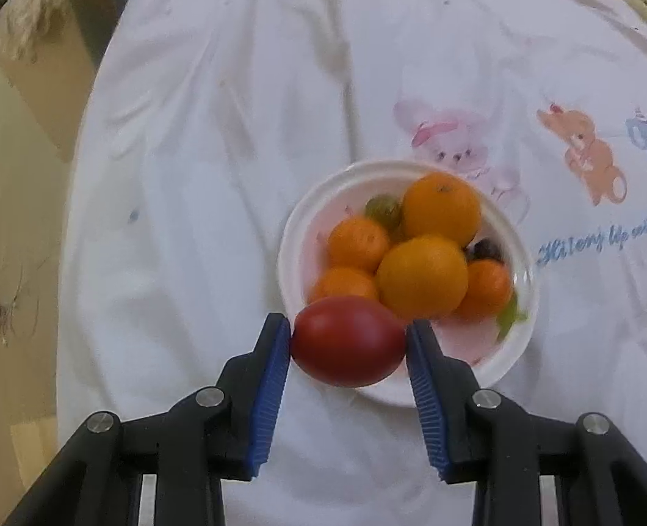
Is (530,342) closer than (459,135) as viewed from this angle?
Yes

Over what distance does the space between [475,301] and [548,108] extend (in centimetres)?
27.7

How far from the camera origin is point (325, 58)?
14.25 inches

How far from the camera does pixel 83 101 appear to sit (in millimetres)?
640

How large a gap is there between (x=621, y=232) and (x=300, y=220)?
1.059ft

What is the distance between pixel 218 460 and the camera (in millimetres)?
69

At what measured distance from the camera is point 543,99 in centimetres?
36.0

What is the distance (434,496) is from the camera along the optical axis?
21.1cm

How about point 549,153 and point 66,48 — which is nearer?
point 549,153

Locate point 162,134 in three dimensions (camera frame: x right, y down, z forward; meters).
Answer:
(-0.140, -0.107, 0.288)

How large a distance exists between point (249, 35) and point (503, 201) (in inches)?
13.08

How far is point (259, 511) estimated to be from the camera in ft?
0.638

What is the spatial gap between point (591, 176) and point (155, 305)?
0.424m

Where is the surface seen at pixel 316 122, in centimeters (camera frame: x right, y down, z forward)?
(-0.7, -12.9, 33.0)

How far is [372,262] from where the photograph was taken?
0.260m

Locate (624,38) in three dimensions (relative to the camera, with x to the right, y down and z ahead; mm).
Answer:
(585, -428, 455)

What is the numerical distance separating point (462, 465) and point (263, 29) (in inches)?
18.09

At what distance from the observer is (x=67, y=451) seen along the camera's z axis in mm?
60

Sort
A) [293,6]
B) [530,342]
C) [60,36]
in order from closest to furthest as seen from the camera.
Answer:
[530,342] < [293,6] < [60,36]

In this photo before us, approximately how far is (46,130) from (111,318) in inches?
31.41

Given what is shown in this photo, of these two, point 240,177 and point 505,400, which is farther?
point 240,177

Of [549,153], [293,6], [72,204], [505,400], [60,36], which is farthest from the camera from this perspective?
[60,36]

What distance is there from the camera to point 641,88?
15.19 inches
